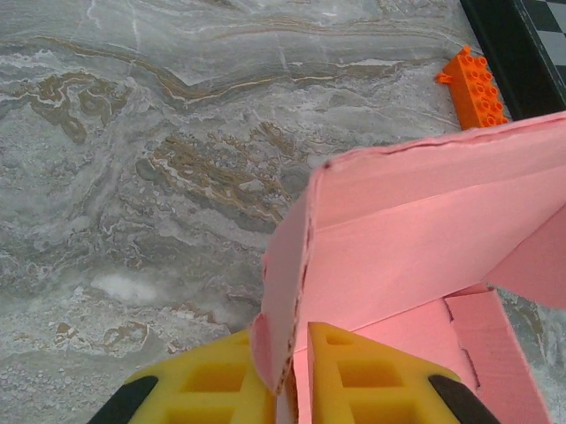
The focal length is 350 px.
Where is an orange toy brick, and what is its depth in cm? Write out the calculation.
Position in the image: (469, 79)
Opposite edges: (452, 102), (492, 80)
Size in the image = sqrt((492 - 452)^2 + (102 - 80)^2) = 46 px
True size ≈ 4.1 cm
Distance from the camera = focal length * true size / size in the image = 350 * 4.1 / 46 = 31.2 cm
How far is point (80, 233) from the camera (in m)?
0.190
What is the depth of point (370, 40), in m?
0.312
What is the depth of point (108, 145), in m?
0.209
